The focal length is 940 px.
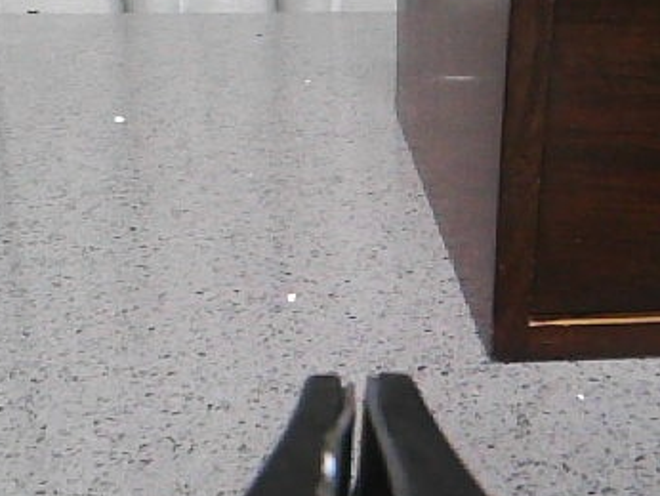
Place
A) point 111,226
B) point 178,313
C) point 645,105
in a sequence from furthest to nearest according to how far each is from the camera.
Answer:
point 111,226 → point 178,313 → point 645,105

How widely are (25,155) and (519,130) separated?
0.289m

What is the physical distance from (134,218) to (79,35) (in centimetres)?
32.5

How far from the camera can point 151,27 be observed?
0.698 m

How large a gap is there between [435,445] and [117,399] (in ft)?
0.673

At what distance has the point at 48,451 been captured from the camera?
265 mm

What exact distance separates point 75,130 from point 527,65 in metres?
0.309

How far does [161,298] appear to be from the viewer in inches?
13.33

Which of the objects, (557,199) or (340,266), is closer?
(557,199)

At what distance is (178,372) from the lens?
297 millimetres

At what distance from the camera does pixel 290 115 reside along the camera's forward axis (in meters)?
0.519

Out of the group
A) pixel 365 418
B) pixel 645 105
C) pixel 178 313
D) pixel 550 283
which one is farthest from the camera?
pixel 178 313

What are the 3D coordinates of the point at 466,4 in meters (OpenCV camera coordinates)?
(0.045, -0.080, 0.302)

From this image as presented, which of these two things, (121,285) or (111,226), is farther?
(111,226)

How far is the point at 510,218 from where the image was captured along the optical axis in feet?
0.895

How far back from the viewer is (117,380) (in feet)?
0.965

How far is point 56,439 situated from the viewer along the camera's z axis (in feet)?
0.884

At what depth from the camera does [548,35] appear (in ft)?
0.816

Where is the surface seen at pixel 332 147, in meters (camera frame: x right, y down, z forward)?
(0.001, -0.050, 0.470)

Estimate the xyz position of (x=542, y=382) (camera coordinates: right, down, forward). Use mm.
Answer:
(65, 41, 288)

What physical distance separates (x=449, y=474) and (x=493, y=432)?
0.602ft

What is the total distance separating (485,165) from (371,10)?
0.497m
